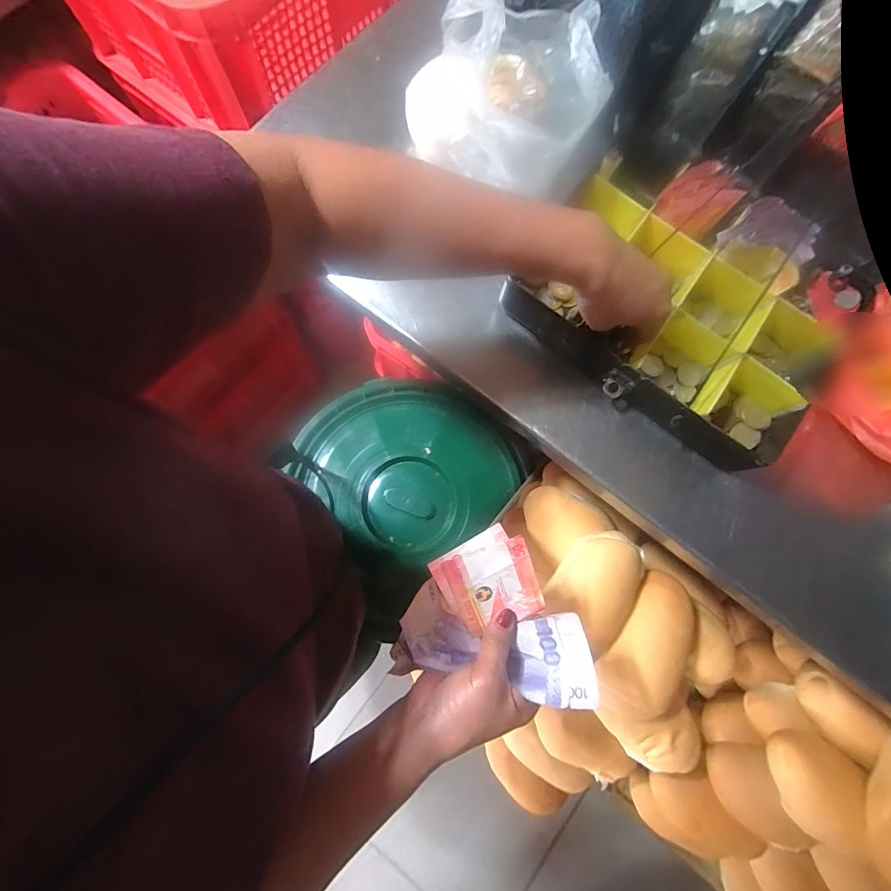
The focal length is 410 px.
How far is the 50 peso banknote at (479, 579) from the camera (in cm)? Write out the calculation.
Opposite edges: (441, 597), (529, 552)
Real size ≈ 7.8 cm
Apparent size = sqrt((529 - 441)^2 + (597 - 552)^2) = 99 px
Distance = focal length * real size / apparent size = 410 * 7.8 / 99 = 32.3 cm
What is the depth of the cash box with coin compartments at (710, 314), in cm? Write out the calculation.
Opposite edges: (508, 280), (783, 448)
Real size ≈ 31.4 cm
Apparent size = sqrt((783 - 508)^2 + (448 - 280)^2) = 322 px
Distance = focal length * real size / apparent size = 410 * 31.4 / 322 = 40.0 cm
